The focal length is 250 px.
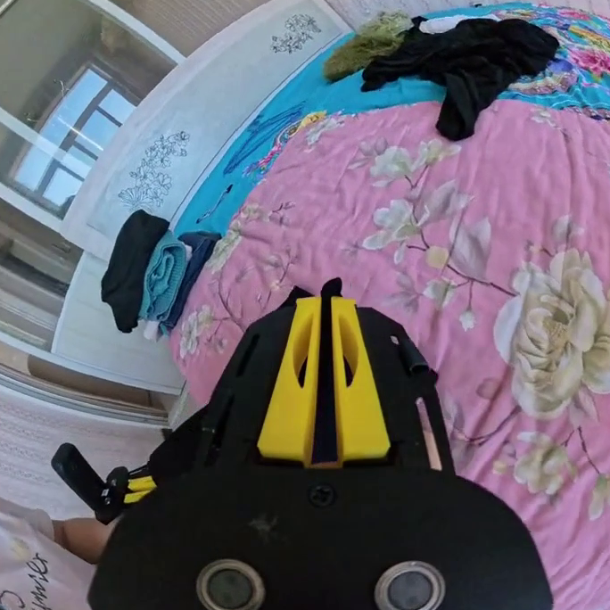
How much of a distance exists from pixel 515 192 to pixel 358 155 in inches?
11.77

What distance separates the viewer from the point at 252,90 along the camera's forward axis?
90.4cm

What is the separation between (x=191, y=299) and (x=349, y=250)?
1.466 ft

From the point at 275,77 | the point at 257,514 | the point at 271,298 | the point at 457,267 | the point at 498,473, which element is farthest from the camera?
the point at 275,77

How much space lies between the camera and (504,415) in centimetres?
17.9

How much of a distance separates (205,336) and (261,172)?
0.520 meters

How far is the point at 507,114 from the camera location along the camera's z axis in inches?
9.83

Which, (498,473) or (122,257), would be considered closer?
(498,473)

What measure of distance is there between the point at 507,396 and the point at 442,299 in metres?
0.131

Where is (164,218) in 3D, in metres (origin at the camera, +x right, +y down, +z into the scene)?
(-0.606, -0.365, 0.940)

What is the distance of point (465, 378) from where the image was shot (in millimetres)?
220

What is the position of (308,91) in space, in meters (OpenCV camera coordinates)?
(-0.004, -0.888, 0.815)

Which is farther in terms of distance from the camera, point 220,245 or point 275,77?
point 275,77

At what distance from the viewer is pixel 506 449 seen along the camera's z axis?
0.162 m

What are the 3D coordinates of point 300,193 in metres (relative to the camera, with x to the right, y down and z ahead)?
(-0.013, -0.239, 0.504)

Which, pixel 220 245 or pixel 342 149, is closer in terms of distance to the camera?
pixel 342 149

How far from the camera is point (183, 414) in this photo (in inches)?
58.98

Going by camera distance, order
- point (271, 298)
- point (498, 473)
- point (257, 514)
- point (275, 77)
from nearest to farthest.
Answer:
point (257, 514) → point (498, 473) → point (271, 298) → point (275, 77)

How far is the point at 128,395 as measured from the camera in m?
1.531

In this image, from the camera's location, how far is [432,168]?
1.049 feet

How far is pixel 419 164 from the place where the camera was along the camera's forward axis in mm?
337

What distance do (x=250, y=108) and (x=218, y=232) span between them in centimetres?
72.5

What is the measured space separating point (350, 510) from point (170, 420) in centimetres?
197.3
